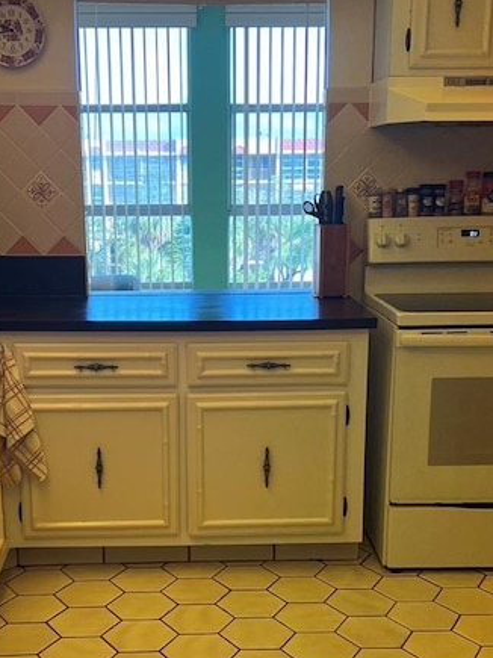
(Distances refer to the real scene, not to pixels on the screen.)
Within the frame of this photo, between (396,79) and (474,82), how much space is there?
0.26 m

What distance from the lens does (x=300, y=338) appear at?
9.69 feet

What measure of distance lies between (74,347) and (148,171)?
1.31 meters

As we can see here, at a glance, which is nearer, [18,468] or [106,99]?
[18,468]

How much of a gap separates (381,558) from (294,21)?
2.14 m

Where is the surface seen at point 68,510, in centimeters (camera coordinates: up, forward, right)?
(-63, 297, -62)

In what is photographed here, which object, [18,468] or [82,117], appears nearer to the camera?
[18,468]

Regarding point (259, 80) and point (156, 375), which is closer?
point (156, 375)

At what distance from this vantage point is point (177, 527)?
302cm

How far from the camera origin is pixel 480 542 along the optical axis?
9.86ft

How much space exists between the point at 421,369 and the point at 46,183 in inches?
62.2

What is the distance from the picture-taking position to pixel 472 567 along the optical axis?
303 centimetres

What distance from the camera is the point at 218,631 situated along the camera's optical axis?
8.52 feet

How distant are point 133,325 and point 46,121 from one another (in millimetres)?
992

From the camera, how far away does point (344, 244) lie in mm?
3396

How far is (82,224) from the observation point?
3434mm

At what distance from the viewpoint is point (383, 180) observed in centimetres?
349

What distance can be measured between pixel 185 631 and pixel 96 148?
2117 mm

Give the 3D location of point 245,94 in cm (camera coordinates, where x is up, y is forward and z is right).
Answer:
(97, 379, -1)

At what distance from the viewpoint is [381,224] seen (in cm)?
339

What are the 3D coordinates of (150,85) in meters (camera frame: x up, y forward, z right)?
(1.02, 3.84, -0.41)
